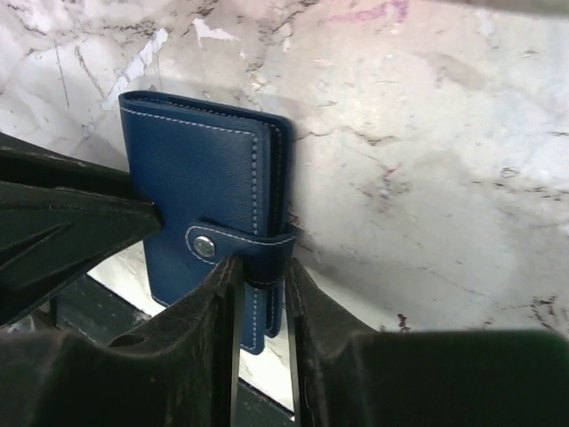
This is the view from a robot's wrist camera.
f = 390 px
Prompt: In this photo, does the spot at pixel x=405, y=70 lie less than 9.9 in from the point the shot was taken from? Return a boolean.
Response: True

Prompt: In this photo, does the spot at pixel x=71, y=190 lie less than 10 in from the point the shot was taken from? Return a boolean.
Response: True

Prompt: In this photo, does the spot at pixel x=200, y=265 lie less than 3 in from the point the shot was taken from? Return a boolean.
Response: False

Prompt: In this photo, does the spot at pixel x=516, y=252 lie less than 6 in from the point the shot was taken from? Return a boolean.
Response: True

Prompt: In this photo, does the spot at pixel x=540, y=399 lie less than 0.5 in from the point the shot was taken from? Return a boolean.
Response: False

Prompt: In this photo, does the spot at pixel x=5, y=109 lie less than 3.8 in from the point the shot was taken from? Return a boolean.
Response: False

